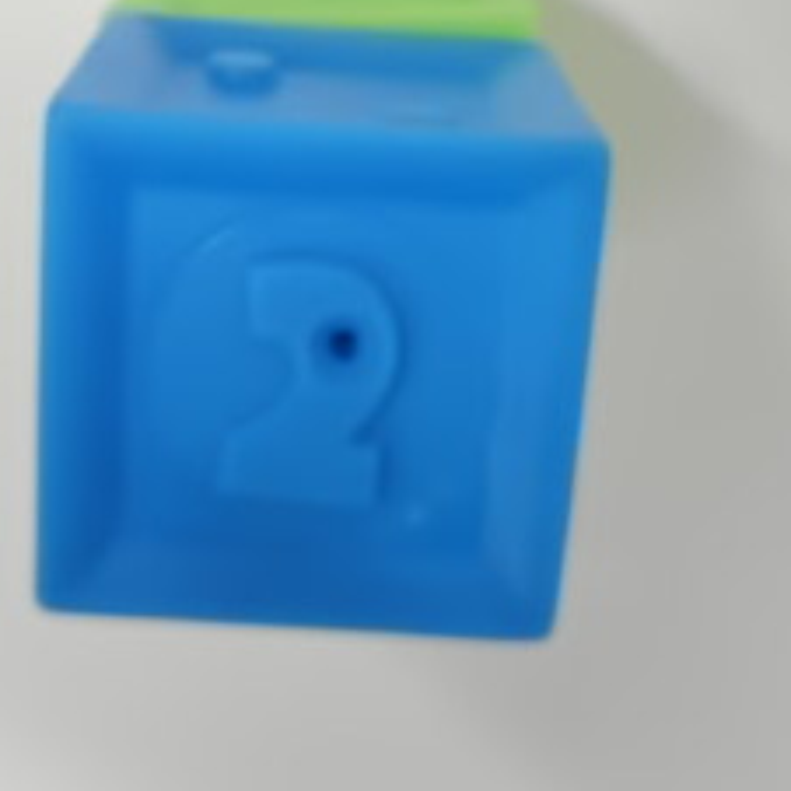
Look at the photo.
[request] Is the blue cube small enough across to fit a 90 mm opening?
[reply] Yes.
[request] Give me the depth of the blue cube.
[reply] 171 mm.
